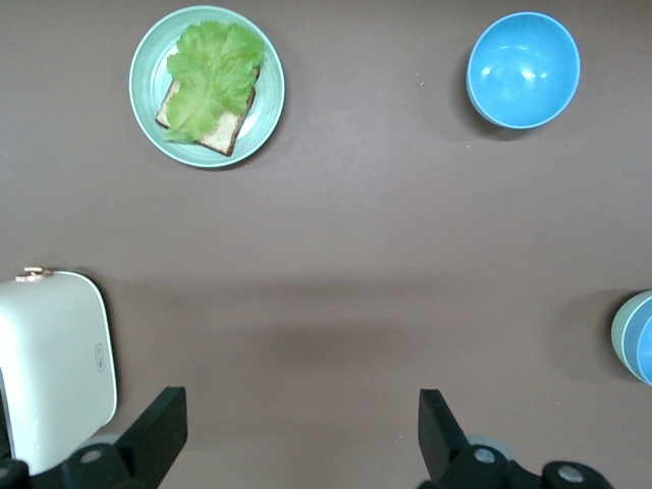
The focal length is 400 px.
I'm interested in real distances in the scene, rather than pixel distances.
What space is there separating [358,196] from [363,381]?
0.874ft

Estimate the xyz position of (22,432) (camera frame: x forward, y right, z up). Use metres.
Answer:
(0.416, -0.324, -0.194)

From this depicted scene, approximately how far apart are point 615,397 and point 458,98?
490 millimetres

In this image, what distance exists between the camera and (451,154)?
0.53 metres

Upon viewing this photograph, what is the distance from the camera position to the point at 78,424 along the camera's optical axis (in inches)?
19.00

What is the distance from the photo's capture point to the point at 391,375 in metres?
0.57

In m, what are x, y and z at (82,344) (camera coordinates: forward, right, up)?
(0.497, -0.314, -0.122)

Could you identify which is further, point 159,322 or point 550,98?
point 159,322

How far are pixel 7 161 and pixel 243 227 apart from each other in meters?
0.34

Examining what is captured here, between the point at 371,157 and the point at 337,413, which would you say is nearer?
the point at 371,157

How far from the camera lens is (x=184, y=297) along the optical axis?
1.833ft

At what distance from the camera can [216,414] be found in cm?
58.1

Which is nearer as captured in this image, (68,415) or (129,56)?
(68,415)

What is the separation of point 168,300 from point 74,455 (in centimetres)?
48.3

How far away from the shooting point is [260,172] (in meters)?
0.54

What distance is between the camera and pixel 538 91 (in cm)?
50.7

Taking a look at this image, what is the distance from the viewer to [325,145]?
0.53 metres

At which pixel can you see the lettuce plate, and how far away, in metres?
(207, 87), 0.487 metres
